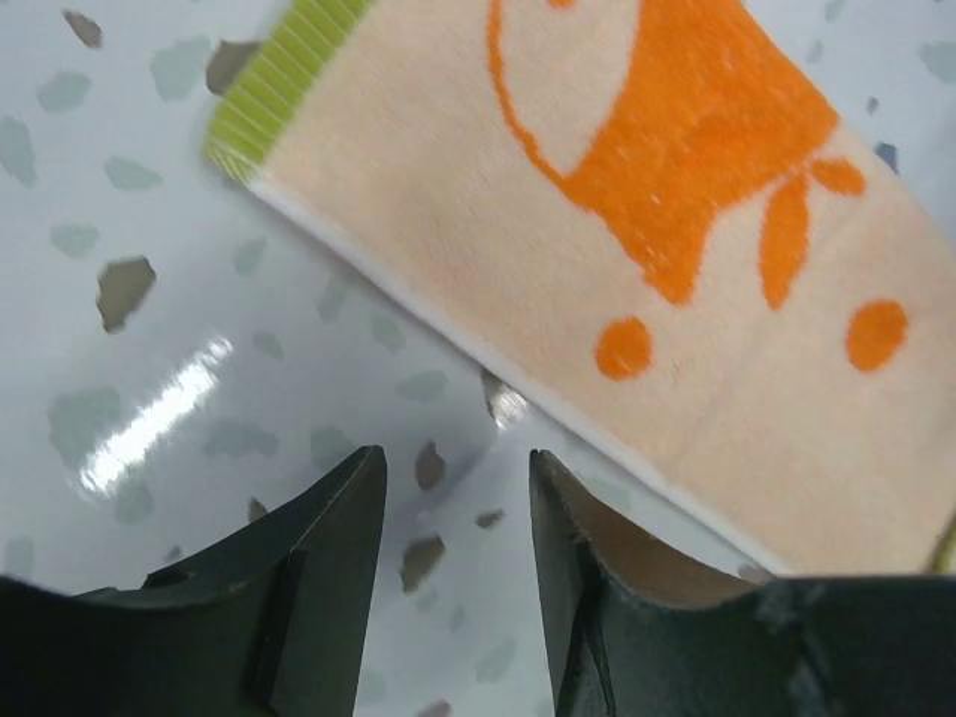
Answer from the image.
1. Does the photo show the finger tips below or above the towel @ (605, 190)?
Below.
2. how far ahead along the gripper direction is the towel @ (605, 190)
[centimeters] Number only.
6.6
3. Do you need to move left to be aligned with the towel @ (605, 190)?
No.
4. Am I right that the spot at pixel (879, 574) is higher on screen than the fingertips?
No.
